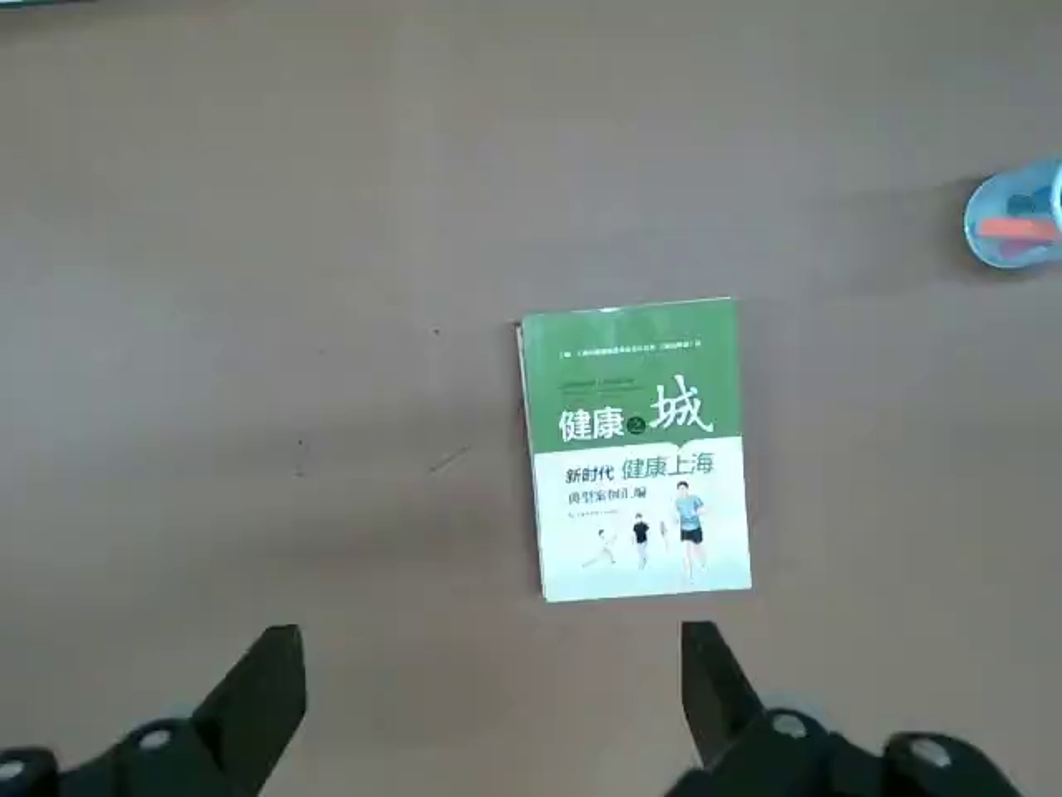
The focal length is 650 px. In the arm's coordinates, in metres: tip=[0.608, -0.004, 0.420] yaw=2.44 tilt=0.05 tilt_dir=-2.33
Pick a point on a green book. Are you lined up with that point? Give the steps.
Green book: pixel (634, 454)
Going straight down, the gripper lands at: (524, 433)
Error right in the image ≈ 0.090 m
Error up in the image ≈ -0.013 m
Image right, in the arm's axes = (cos(yaw), sin(yaw)) = (cos(2.44), sin(2.44)) = (-0.764, 0.645)
Image up, in the arm's axes = (-sin(yaw), cos(yaw)) = (-0.645, -0.764)
Move = error right × image right + error up × image up = 0.090 × (-0.764, 0.645) + (-0.013) × (-0.645, -0.764) = (-0.060, 0.068) m
Goal = tip + move = (0.608, -0.004) + (-0.060, 0.068) = (0.548, 0.064) m
Distance to move = √((-0.060)² + 0.068²) = 0.091 m
Lined up (within 0.02 m)? 0.091 ≥ 0.02, so no
